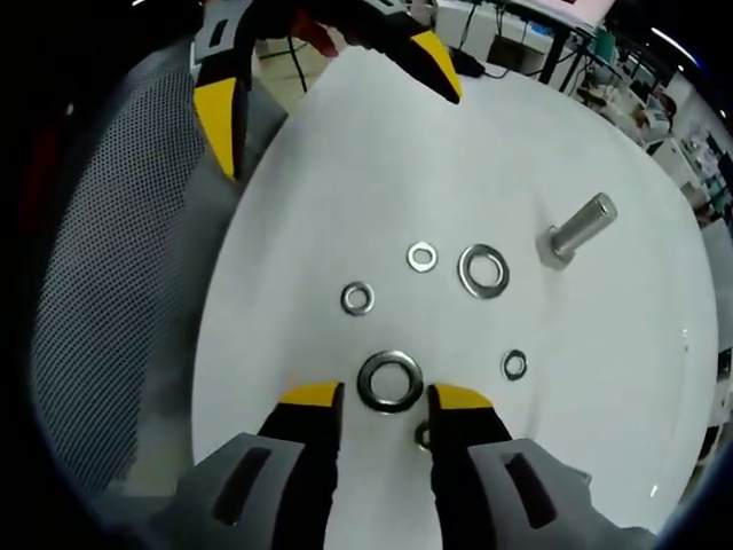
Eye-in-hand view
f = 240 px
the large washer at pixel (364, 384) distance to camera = 122 mm
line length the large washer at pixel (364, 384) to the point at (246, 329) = 79 mm
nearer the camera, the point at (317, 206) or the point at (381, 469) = The point at (381, 469)
